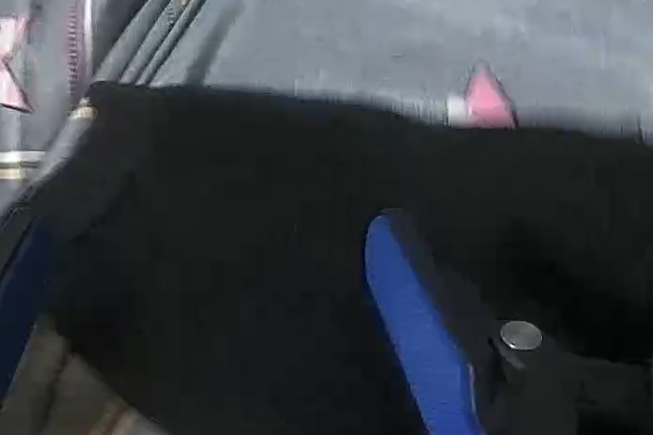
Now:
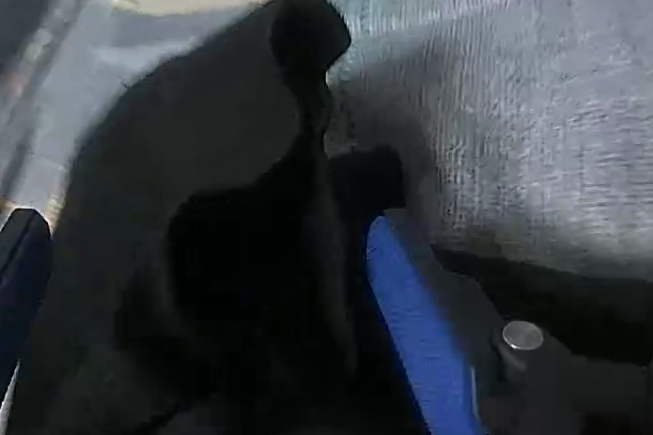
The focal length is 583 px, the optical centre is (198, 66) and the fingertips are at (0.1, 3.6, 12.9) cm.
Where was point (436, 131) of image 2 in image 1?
out of view
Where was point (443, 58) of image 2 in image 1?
out of view
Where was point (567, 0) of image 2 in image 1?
out of view
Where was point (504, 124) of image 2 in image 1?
out of view
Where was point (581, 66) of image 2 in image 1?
out of view
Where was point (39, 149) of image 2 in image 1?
[224, 70]
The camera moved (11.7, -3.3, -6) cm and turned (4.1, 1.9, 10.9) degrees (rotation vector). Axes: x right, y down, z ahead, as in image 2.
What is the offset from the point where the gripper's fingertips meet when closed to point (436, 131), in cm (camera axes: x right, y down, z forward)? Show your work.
Same point in image 1: out of view, so can't triangulate
Depth by eye ≈ 18.3 cm
Right of the camera ≈ 8.0 cm
Down from the camera ≈ 2.2 cm
Offset = (right, down, depth) − fingertips = (8.0, 2.2, 18.3) − (0.1, 3.6, 12.9) = (7.9, -1.4, 5.4) cm
Is that point where the fingertips would close? no
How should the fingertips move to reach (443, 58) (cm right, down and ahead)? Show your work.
Same point in image 1: out of view, so can't triangulate
Depth by eye ≈ 19.8 cm
Right of the camera ≈ 8.9 cm
Down from the camera ≈ -0.3 cm
Offset = (right, down, depth) − fingertips = (8.9, -0.3, 19.8) − (0.1, 3.6, 12.9) = (8.8, -3.9, 6.9) cm
Is that point where the fingertips would close? no
